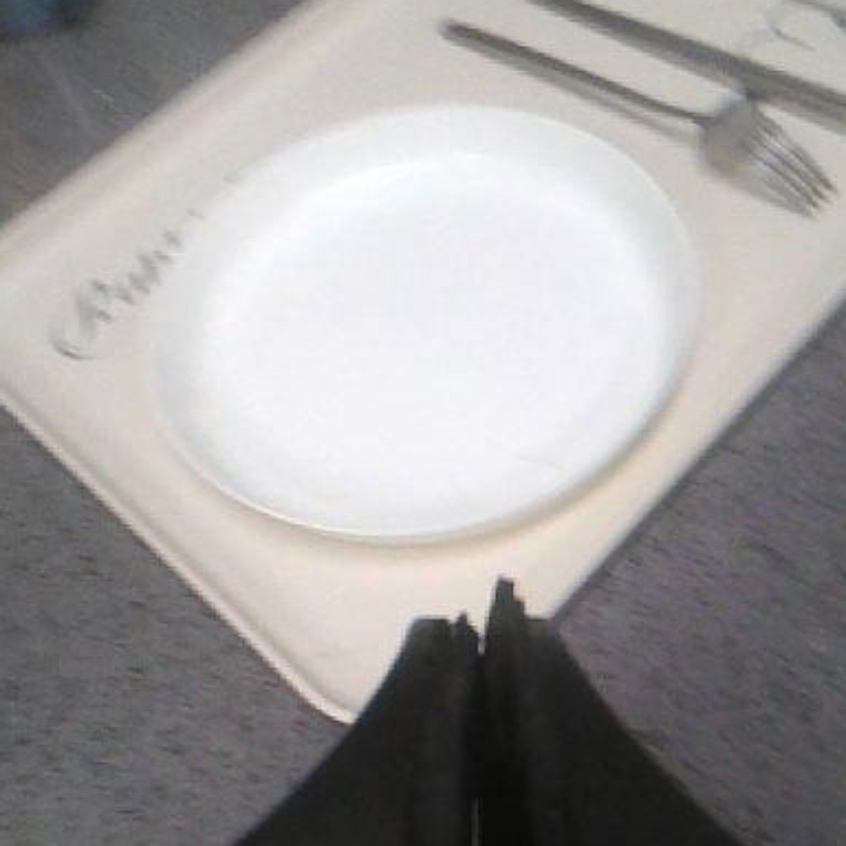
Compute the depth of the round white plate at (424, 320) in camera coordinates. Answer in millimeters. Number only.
372
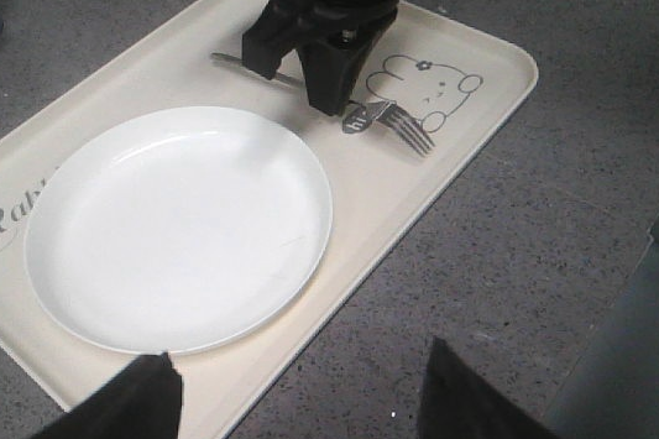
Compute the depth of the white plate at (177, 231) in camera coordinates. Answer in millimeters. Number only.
378
